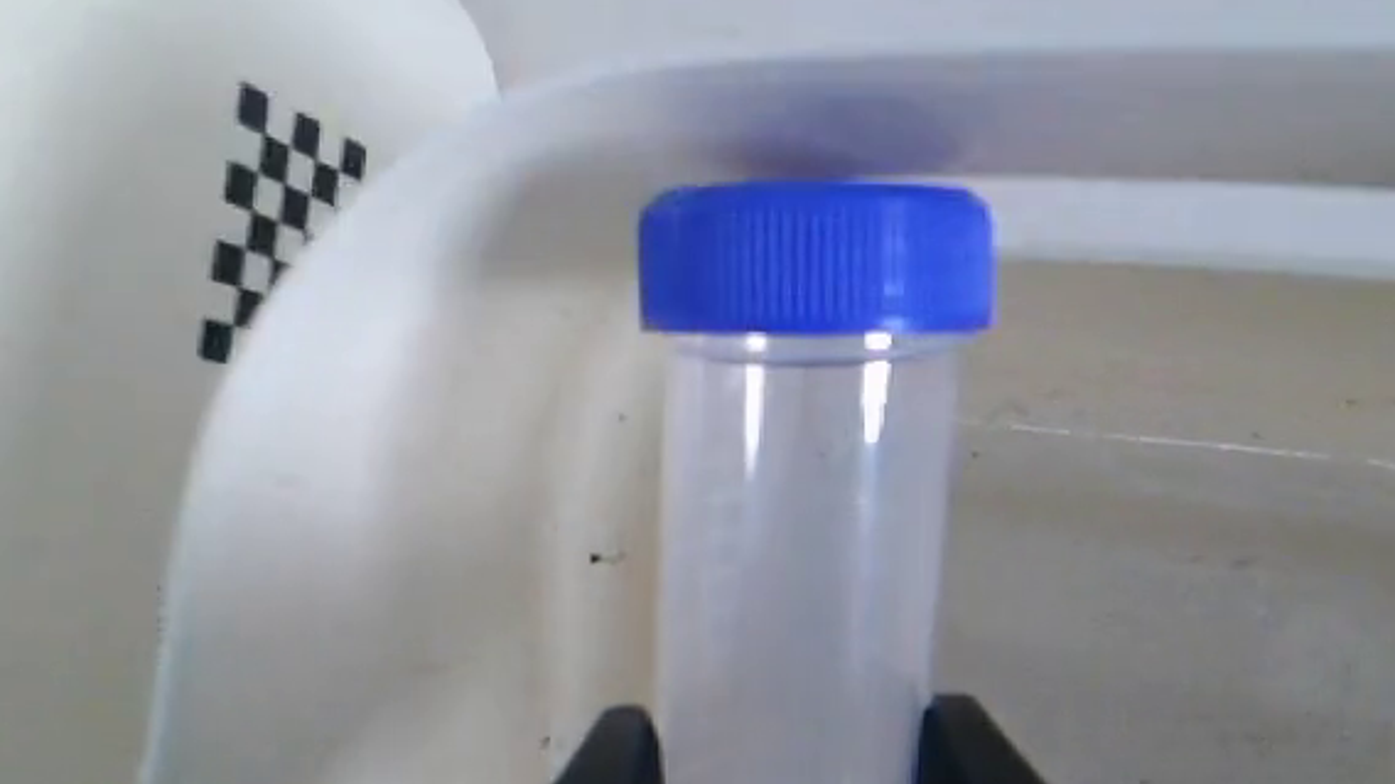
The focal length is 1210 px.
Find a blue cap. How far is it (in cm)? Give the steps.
Pixel: (755, 256)
Edges: (639, 259), (993, 259)
Size in pixels = 993 - 639 = 354 px
Physical size ~ 3.0 cm
Distance = focal length * physical size / size in pixels = 1210 * 3.0 / 354 = 10.3 cm
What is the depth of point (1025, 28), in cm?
24.6
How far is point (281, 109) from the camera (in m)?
0.201
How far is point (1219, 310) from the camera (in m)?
0.229
